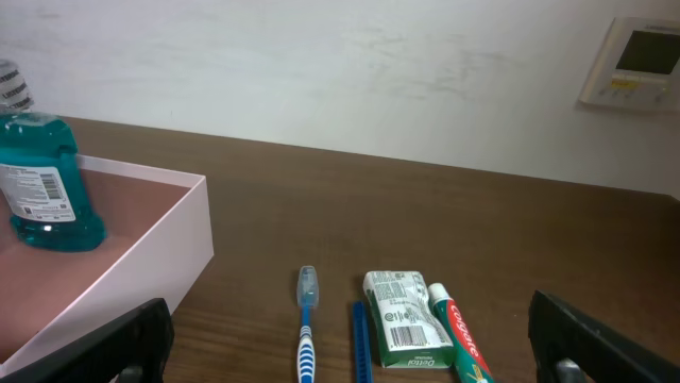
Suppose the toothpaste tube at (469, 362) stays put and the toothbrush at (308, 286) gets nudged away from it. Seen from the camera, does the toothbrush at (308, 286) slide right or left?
left
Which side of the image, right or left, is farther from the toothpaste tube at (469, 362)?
left
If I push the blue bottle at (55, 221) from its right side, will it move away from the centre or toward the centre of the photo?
away from the centre
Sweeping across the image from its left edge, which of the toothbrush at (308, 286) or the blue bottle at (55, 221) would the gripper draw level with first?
the blue bottle
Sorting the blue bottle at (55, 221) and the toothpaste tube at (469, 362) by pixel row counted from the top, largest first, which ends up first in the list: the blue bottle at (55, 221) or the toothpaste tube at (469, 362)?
the toothpaste tube
